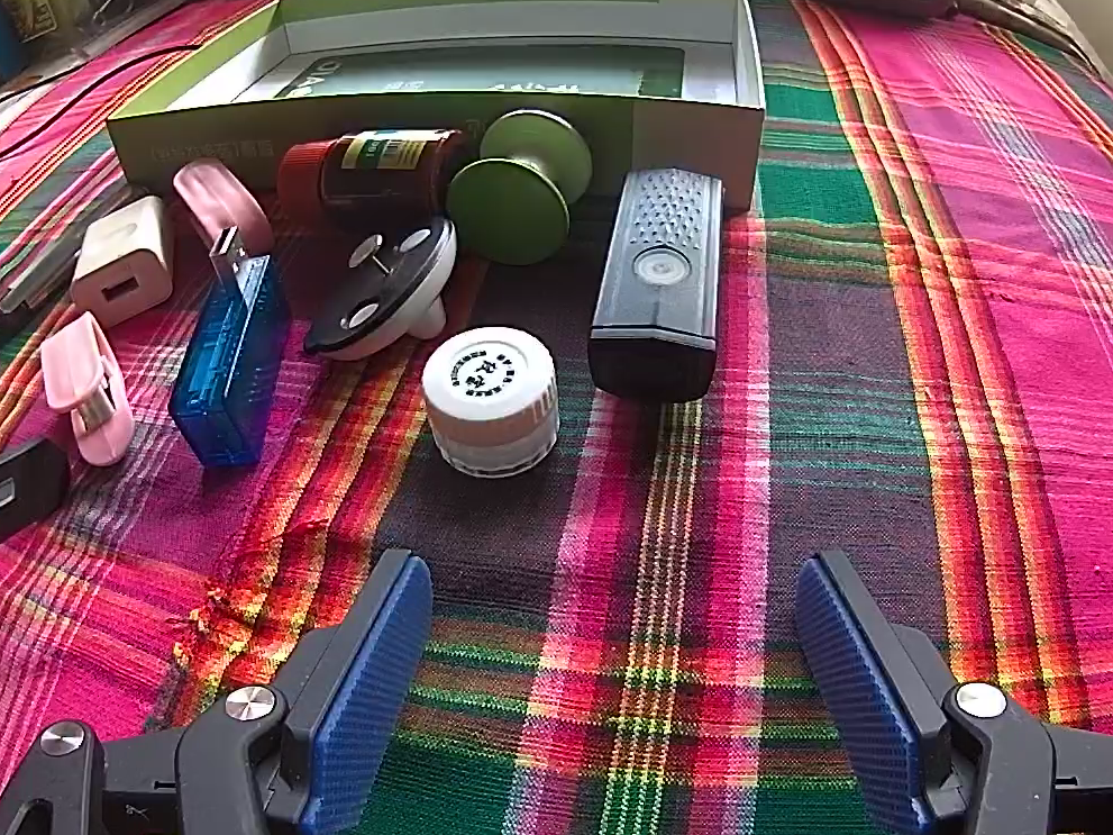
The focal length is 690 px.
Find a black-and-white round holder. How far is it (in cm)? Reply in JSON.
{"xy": [389, 293], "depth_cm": 14.9}
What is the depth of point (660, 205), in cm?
16.7
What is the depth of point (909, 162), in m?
0.230
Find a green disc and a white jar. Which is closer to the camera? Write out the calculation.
Green disc: at (518, 187), depth ≈ 16.8 cm
White jar: at (492, 400), depth ≈ 13.0 cm
Comparison: 13.0 < 16.8
Answer: white jar
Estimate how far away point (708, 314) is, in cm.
14.3
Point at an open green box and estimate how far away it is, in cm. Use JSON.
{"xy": [687, 137], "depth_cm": 18.9}
